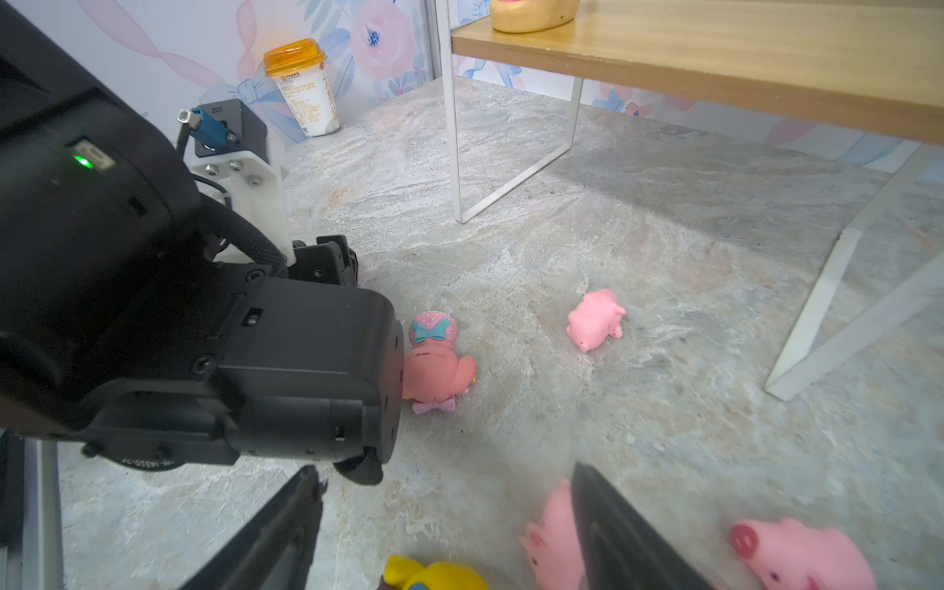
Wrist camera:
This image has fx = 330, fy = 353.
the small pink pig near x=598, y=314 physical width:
0.041 m
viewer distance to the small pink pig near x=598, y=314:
0.235 m
